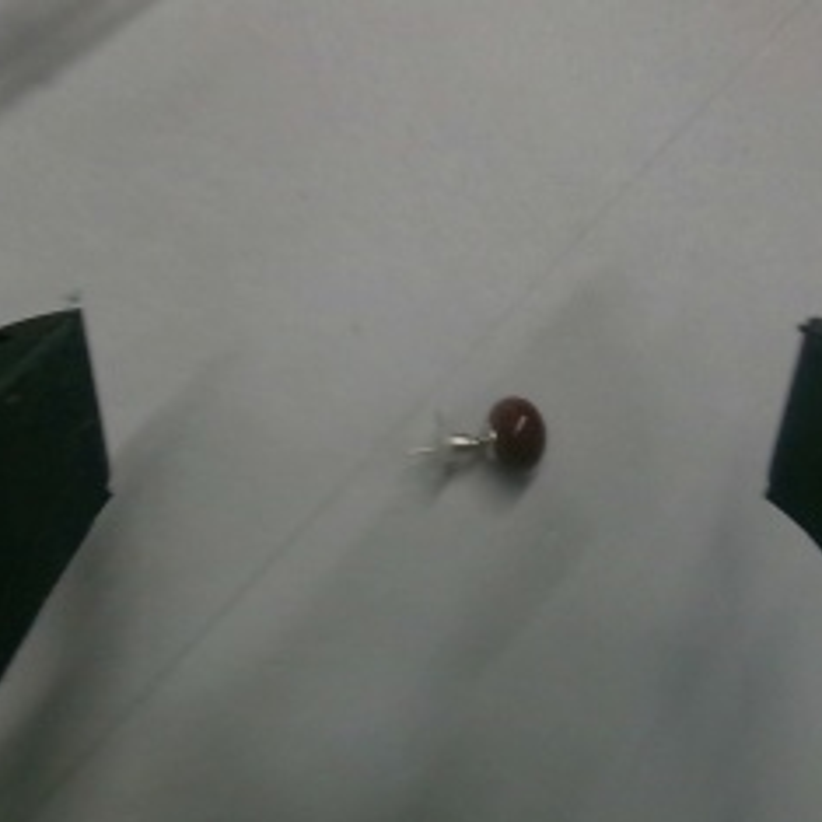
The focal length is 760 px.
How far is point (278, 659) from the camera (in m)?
0.103
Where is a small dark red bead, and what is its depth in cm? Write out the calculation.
Pixel: (515, 417)
Endpoints: (515, 397), (515, 466)
Span in the image = 466 - 397 = 69 px
Physical span ~ 1.1 cm
Distance from the camera = focal length * physical span / span in the image = 760 * 1.1 / 69 = 12.1 cm
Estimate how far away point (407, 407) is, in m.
0.117
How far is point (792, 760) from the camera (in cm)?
11.0
